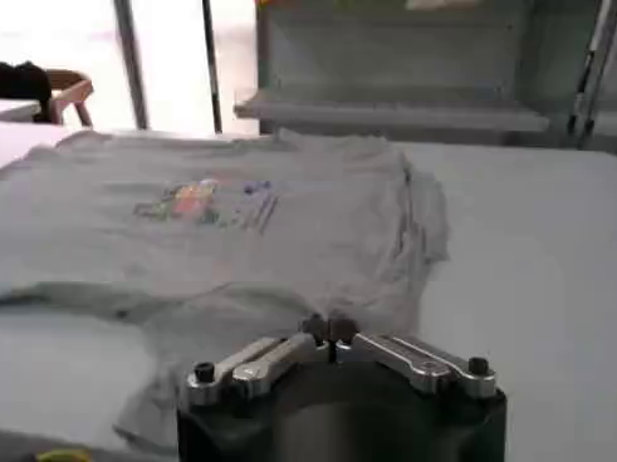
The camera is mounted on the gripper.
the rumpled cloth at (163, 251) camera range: 14.8 inches
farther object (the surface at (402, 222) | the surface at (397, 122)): the surface at (397, 122)
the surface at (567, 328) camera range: 11.0 inches
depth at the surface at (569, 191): 19.7 inches
